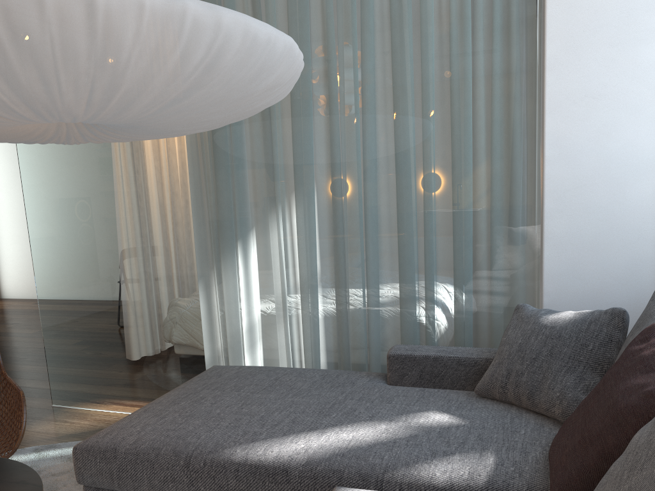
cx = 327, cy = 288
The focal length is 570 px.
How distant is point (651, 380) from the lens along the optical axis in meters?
1.31

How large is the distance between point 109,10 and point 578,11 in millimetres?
1890

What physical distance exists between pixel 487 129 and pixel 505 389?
1.11m

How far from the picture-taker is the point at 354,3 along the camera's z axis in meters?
2.51

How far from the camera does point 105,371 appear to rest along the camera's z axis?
335 cm

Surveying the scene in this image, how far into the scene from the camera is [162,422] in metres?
2.05

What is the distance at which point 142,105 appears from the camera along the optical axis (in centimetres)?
143

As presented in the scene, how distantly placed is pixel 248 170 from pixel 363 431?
1517mm

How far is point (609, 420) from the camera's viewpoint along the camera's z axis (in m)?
1.33

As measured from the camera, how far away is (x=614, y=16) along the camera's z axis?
2191 mm

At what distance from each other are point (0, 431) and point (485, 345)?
2246mm

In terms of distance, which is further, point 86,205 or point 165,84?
point 86,205

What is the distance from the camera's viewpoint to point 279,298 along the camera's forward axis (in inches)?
114

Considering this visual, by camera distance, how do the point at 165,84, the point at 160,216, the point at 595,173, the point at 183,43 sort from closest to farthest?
the point at 183,43 → the point at 165,84 → the point at 595,173 → the point at 160,216

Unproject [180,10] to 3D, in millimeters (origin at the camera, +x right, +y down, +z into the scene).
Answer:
(-306, -578, 1178)

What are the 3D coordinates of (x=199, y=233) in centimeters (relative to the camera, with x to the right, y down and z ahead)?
(-67, -29, 298)

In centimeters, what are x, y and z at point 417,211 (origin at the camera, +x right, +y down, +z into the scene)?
(41, -35, 258)

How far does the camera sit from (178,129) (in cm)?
179

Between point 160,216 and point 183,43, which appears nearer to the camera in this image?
point 183,43

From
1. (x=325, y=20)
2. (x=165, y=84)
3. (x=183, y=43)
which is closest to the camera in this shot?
(x=183, y=43)

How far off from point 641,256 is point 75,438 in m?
2.89

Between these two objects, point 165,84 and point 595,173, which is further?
point 595,173

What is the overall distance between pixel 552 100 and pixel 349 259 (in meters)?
1.11
